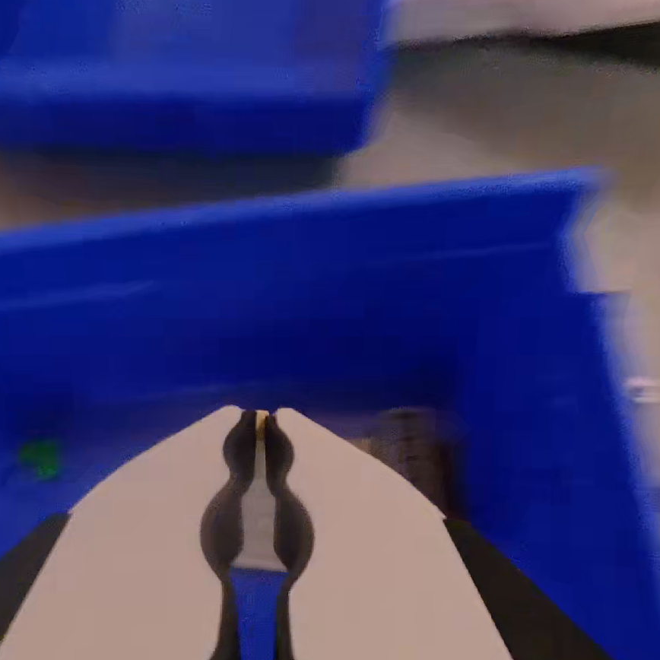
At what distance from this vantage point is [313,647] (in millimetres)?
67

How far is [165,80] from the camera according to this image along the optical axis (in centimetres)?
25.3

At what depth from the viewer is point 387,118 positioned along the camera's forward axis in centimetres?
32.4

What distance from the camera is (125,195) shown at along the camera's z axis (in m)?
0.304

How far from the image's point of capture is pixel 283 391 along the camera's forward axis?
0.258 m

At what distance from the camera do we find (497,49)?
343 mm

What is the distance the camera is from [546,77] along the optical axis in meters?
0.336

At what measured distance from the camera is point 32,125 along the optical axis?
278 mm

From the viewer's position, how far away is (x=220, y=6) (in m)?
0.344
